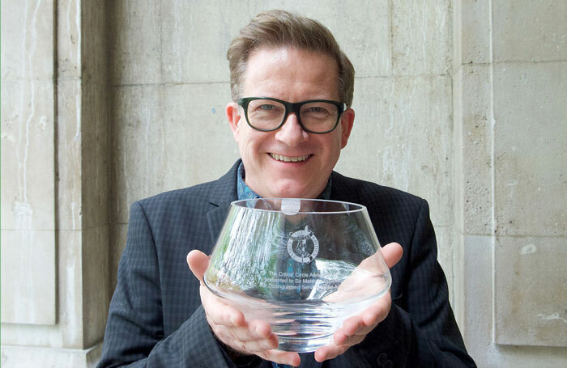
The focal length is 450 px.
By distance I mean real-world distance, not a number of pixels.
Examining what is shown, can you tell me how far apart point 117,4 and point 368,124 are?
1898 mm

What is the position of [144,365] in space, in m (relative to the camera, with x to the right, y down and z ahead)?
(-0.40, 0.52, 1.27)

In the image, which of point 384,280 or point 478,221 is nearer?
point 384,280

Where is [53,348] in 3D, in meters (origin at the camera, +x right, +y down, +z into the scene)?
(-1.45, 1.04, 2.83)

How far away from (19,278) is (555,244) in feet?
10.2

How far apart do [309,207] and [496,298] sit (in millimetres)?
1884

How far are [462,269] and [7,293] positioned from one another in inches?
108

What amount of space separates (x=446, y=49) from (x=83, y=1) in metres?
2.27

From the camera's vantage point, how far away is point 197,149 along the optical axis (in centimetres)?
300

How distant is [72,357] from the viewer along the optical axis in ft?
9.16

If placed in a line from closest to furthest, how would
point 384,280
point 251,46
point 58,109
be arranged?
1. point 384,280
2. point 251,46
3. point 58,109

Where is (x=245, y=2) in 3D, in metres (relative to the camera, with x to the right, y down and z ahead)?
(-0.25, -1.18, 2.92)

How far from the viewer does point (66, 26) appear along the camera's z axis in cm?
278

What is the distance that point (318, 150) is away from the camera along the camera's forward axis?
1.44 m

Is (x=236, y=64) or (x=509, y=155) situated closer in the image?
(x=236, y=64)

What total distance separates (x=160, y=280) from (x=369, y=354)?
2.81 ft

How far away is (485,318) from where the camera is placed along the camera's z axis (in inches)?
95.6

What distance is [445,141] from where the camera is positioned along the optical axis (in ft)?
9.06

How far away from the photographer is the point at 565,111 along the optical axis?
231cm

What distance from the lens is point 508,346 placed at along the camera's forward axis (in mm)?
2438

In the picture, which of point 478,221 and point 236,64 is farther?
point 478,221

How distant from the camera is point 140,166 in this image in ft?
10.1

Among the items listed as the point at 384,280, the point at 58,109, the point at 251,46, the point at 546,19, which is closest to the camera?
the point at 384,280
